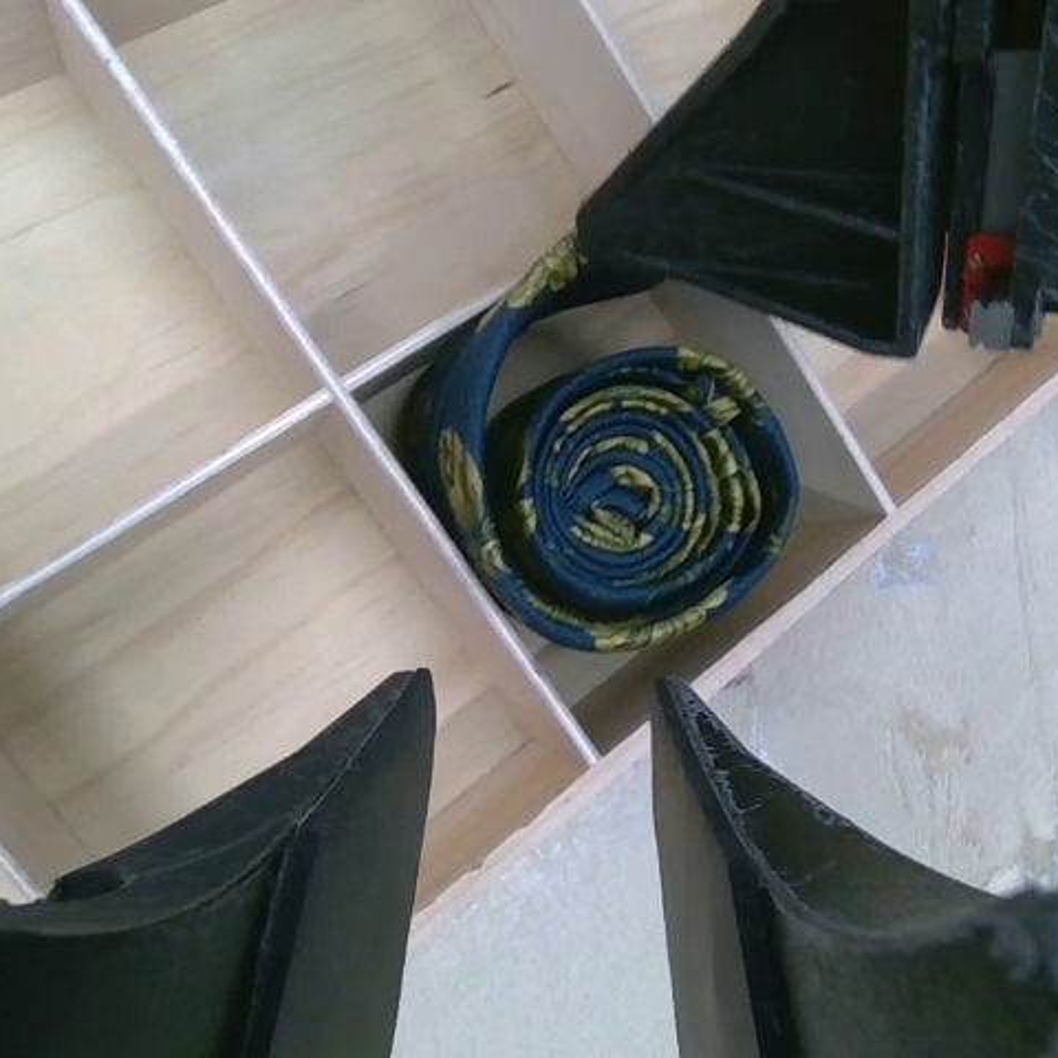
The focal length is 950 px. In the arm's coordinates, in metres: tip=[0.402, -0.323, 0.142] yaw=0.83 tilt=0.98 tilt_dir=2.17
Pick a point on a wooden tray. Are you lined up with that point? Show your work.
Wooden tray: pixel (71, 247)
Spot straight below the gripper: (408, 663)
Offset right in the image ≈ -0.089 m
Offset up in the image ≈ 0.103 m
Image right, in the arm's axes = (cos(yaw), sin(yaw)) = (cos(0.83), sin(0.83)) = (0.675, 0.738)
Image up, in the arm's axes = (-sin(yaw), cos(yaw)) = (-0.738, 0.675)
Move = offset right · image right + offset up · image up = -0.089 · (0.675, 0.738) + 0.103 · (-0.738, 0.675) = (-0.136, 0.004) m
Target = tip + move = (0.402, -0.323) + (-0.136, 0.004) = (0.266, -0.319) m
Distance to move = √((-0.136)² + 0.004²) = 0.136 m
Lined up (within 0.02 m)? 0.136 ≥ 0.02, so no
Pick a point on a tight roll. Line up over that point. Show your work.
Tight roll: pixel (611, 497)
Spot straight below the gripper: (408, 663)
Offset right in the image ≈ 0.044 m
Offset up in the image ≈ 0.043 m
Image right, in the arm's axes = (cos(yaw), sin(yaw)) = (cos(0.83), sin(0.83)) = (0.675, 0.738)
Image up, in the arm's axes = (-sin(yaw), cos(yaw)) = (-0.738, 0.675)
Move = offset right · image right + offset up · image up = 0.044 · (0.675, 0.738) + 0.043 · (-0.738, 0.675) = (-0.002, 0.061) m
Target = tip + move = (0.402, -0.323) + (-0.002, 0.061) = (0.400, -0.262) m
Distance to move = √((-0.002)² + 0.061²) = 0.061 m
Lined up before moving (within 0.02 m)? 0.061 ≥ 0.02, so no
